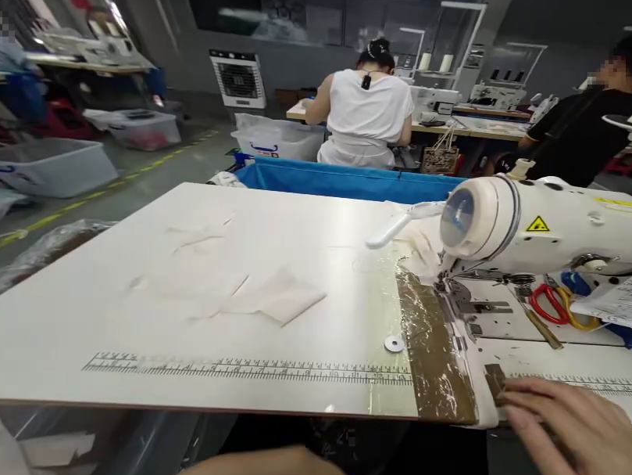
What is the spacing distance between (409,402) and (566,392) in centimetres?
14.5

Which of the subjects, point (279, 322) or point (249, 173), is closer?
point (279, 322)

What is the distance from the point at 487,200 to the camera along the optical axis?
19.5 centimetres

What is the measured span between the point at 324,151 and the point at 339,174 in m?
0.53

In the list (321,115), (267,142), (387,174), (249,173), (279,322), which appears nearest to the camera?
(279,322)

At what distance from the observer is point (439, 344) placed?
29.2cm

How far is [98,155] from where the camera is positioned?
1.95m

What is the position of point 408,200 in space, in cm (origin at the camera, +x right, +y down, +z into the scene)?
(34.3, -18.3, 86.9)

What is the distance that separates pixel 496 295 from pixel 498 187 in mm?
279

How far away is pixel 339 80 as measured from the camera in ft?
3.23

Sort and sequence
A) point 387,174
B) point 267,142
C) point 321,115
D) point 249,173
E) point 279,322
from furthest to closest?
point 267,142
point 321,115
point 249,173
point 387,174
point 279,322

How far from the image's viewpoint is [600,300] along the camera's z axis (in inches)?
9.08

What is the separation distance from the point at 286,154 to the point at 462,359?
4.744 ft

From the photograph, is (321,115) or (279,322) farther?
(321,115)

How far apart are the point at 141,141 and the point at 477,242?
8.768 feet

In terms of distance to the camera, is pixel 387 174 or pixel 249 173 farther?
pixel 249 173

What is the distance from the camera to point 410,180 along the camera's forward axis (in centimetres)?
83.2

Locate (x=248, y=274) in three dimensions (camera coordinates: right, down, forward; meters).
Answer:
(-0.097, 0.074, 0.400)

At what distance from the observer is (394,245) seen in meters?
0.47

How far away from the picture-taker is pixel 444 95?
4.013 ft

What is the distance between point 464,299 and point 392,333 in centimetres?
14.4

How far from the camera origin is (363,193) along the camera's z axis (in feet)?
2.84

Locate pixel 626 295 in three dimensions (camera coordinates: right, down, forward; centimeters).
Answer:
(34.5, 8.6, 21.3)
